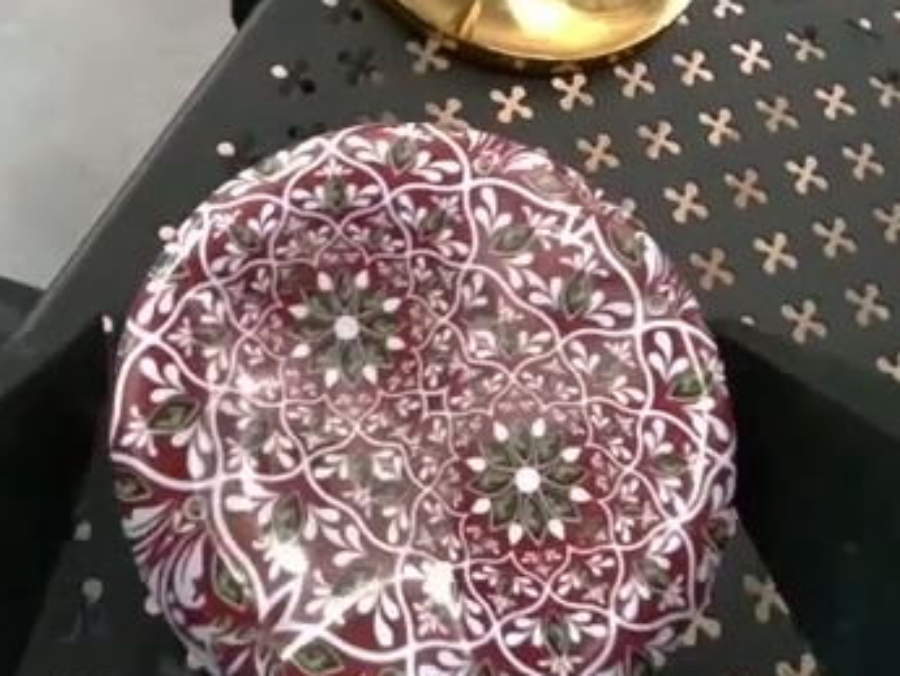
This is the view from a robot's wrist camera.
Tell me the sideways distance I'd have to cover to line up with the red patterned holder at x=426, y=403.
0.1 cm right
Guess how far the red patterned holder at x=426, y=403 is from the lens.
9.5 cm
